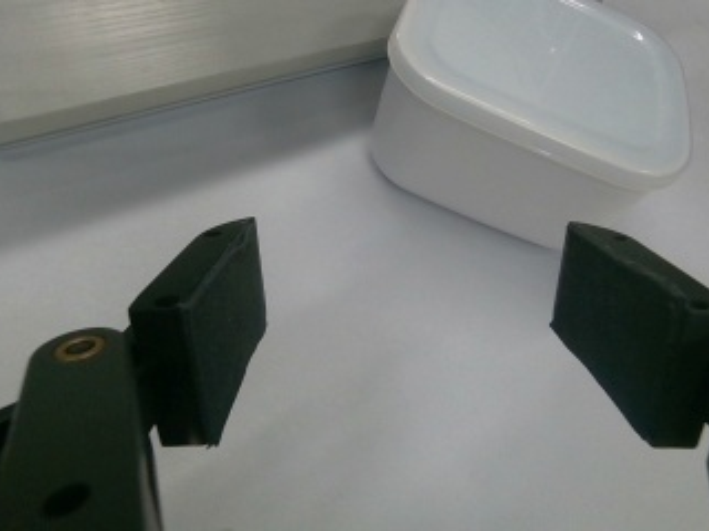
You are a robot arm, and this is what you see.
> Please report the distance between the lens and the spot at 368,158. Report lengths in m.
0.225
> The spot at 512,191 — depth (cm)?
19.3
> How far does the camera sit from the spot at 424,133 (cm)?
18.5
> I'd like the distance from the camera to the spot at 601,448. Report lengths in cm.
17.3
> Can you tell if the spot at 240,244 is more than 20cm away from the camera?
no
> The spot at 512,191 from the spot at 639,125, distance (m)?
0.053
